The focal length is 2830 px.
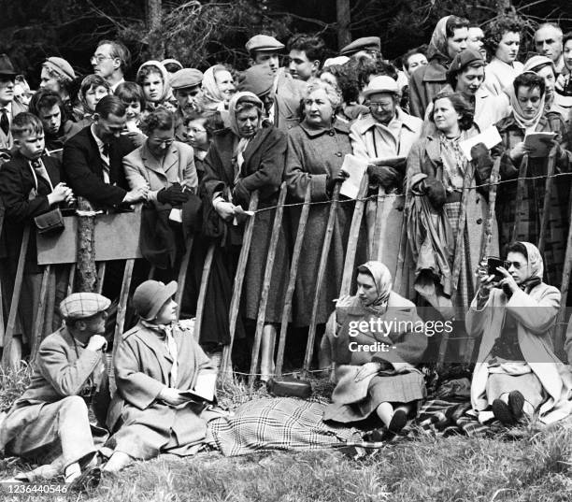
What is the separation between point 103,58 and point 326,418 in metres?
7.42

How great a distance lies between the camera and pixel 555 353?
16659mm

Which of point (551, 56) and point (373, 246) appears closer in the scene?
point (373, 246)

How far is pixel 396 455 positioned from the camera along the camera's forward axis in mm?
15617

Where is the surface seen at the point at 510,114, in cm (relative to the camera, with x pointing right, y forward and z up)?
(149, 1877, 90)

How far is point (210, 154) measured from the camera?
1955 cm

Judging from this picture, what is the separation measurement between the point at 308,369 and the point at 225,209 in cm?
120

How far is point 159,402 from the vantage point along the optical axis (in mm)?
16999

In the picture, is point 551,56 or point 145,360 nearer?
point 145,360

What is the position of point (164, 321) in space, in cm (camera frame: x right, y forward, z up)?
(-75, 1735, -43)

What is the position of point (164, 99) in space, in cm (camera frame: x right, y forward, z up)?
(-96, 2236, 119)

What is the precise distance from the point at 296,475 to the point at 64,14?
16381 millimetres

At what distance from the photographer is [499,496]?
14598 millimetres

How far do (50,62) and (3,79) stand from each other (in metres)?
1.55

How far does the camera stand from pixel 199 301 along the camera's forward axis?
1901 cm

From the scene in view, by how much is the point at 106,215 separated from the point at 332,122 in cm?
167

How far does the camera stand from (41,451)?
1669 centimetres

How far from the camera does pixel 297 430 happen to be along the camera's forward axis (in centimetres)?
1678

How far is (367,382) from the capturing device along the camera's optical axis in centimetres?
1694

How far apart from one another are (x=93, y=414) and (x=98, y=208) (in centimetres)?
192

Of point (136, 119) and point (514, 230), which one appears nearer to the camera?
point (514, 230)
